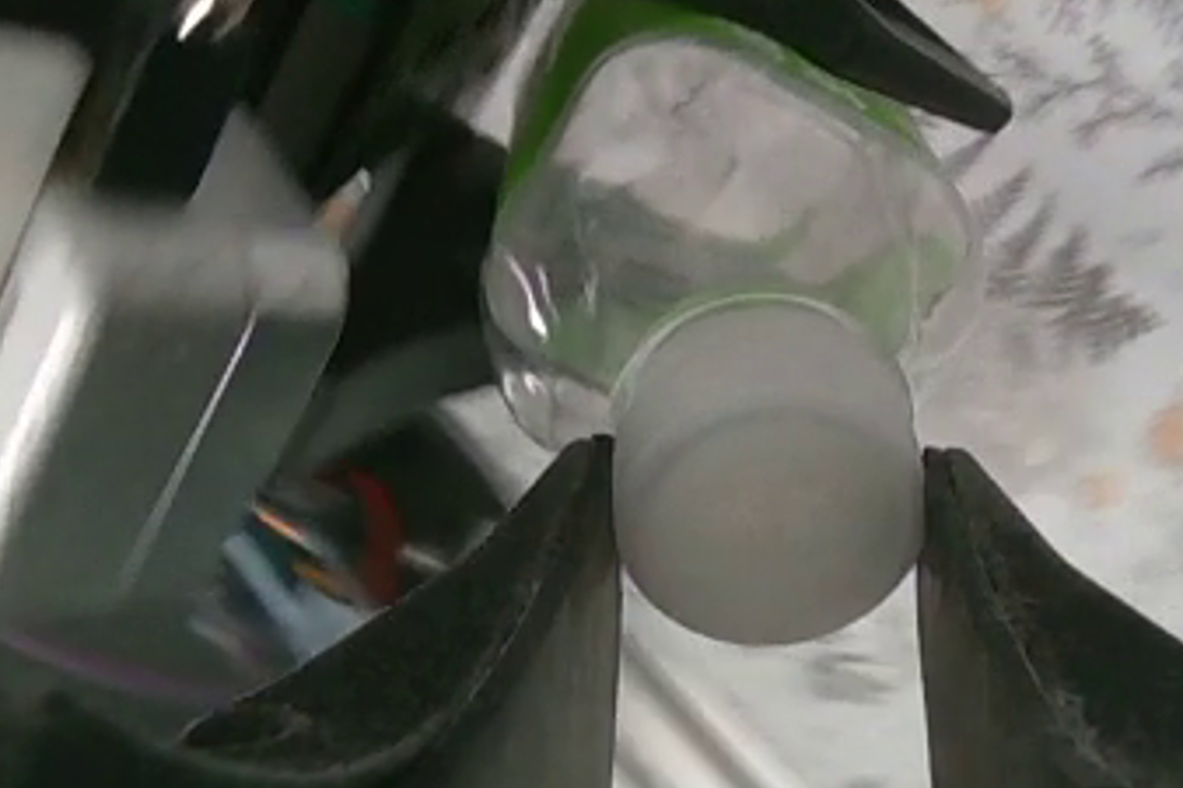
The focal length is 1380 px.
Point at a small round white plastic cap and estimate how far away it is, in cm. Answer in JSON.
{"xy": [768, 453], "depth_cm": 13.1}
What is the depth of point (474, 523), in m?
0.524
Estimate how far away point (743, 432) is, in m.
0.130
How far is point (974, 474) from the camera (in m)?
0.132
